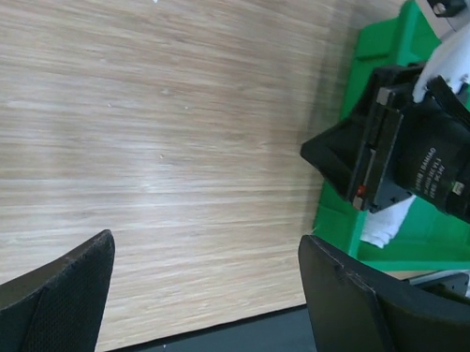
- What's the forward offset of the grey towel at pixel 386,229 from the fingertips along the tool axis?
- 12.1 cm
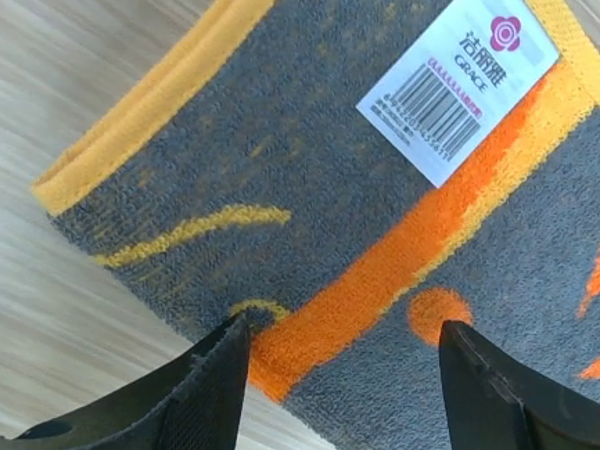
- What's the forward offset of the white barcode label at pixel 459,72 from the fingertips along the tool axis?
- 4.5 cm
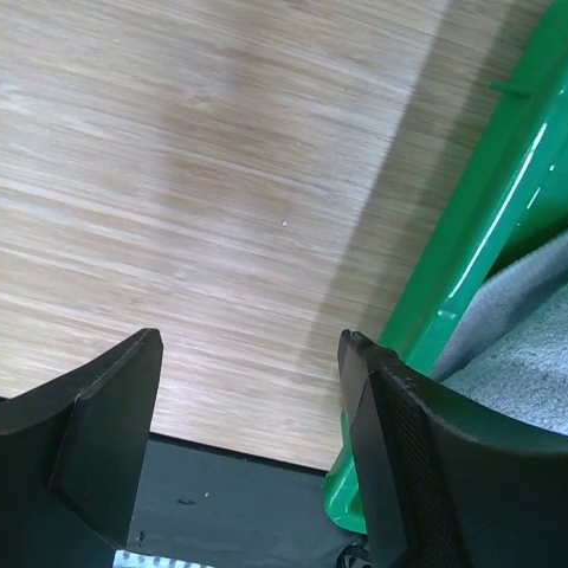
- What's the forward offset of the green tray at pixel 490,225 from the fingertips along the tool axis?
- 3.8 cm
